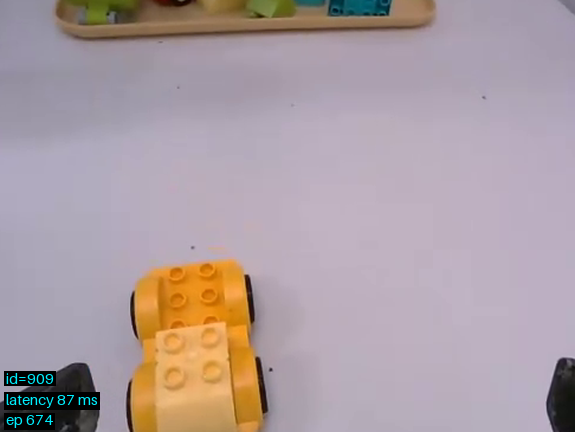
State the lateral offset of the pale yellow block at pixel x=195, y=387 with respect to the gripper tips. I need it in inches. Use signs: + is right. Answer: -2.1
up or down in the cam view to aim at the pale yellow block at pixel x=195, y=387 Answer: down
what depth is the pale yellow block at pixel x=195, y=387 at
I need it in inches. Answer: 7.7
